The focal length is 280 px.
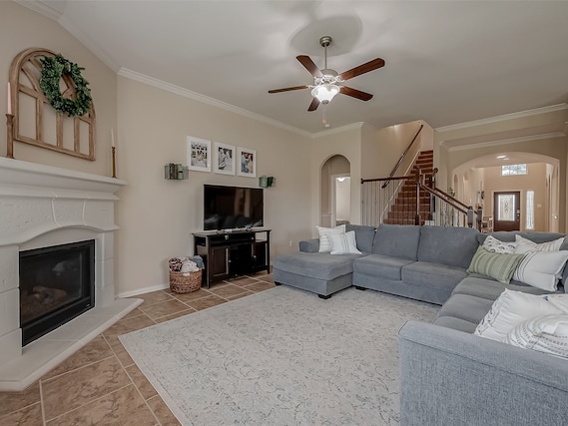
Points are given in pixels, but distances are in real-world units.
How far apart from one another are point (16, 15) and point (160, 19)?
1.09m

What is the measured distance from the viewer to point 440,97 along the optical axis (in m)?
4.48

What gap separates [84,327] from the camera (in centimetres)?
245

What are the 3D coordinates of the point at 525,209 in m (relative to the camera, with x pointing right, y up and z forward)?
(10.02, 0.17, 12.02)

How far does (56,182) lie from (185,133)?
2.06m

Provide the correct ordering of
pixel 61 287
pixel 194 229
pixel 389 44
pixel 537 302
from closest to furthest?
pixel 537 302, pixel 61 287, pixel 389 44, pixel 194 229

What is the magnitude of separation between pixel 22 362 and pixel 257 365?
1684 millimetres

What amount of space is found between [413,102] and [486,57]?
137 centimetres

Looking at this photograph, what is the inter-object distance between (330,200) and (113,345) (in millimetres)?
5752

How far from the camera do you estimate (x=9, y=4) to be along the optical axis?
2.05m

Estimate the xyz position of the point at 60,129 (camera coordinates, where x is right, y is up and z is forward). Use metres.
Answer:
(-2.09, 0.78, 2.47)

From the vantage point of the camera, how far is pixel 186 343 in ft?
7.58

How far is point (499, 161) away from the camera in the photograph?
28.2 ft

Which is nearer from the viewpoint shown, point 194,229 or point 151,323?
point 151,323

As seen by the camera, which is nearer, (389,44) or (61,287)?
(61,287)

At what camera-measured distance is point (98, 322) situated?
2.57 meters

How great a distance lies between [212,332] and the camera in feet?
8.25

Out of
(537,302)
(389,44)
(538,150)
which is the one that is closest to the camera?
(537,302)

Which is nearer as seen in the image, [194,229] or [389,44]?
[389,44]

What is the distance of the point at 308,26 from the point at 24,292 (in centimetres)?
341

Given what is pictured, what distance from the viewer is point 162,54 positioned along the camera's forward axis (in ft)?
10.1

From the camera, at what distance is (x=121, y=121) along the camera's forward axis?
3395mm

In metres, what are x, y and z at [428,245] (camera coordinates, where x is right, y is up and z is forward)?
(1.94, -0.44, 3.83)
